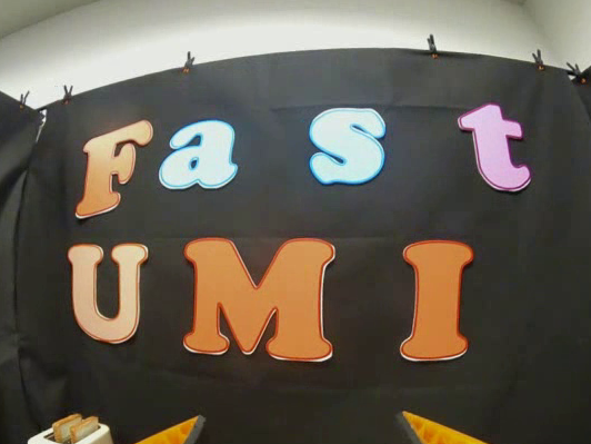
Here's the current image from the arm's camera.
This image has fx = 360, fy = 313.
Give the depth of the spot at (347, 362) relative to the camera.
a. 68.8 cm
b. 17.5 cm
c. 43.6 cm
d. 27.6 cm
a
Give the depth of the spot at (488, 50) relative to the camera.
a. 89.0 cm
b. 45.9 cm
a
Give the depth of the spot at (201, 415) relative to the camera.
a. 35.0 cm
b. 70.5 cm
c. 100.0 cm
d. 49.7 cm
b
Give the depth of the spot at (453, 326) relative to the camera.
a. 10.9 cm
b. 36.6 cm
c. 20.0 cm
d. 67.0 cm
d
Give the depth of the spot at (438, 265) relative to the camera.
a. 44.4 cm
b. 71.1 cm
b
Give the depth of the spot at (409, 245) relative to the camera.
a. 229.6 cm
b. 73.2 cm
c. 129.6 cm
b
